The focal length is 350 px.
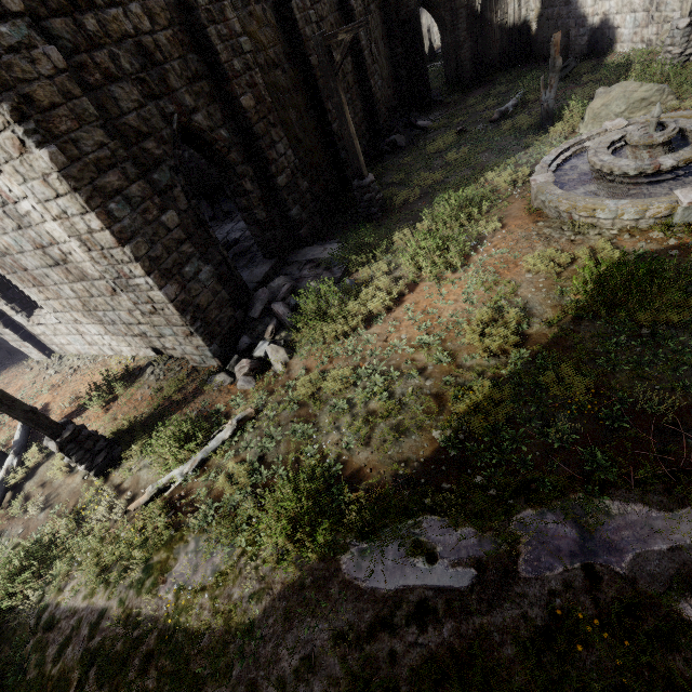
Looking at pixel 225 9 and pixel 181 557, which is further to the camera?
pixel 225 9

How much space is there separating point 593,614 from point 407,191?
11.4 metres

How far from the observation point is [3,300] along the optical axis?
11.1 meters

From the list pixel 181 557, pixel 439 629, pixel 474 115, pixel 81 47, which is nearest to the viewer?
pixel 439 629

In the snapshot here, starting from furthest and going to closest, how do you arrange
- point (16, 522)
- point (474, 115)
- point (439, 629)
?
point (474, 115) > point (16, 522) > point (439, 629)

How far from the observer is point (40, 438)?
30.6ft

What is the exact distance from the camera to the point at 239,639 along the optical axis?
427 centimetres

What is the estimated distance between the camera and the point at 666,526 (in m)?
3.53

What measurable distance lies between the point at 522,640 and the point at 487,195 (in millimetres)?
9653

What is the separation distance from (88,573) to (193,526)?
6.25ft

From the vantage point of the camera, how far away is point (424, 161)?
44.8ft

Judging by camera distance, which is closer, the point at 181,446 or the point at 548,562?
the point at 548,562

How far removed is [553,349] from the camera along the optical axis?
17.8 ft

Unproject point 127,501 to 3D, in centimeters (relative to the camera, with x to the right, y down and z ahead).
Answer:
(-418, 296, 660)

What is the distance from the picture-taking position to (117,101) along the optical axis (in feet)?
21.1

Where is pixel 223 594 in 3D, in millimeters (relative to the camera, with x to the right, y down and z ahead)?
(-1665, 3367, 4695)

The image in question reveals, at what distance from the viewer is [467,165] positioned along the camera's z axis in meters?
11.5

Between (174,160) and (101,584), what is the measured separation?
8046 mm

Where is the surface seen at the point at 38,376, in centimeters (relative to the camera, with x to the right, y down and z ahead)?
(-1101, 110, 1238)

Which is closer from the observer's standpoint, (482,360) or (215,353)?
(482,360)

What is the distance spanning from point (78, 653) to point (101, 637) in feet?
1.25

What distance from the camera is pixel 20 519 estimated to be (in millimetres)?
7426

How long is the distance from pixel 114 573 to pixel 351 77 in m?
17.9
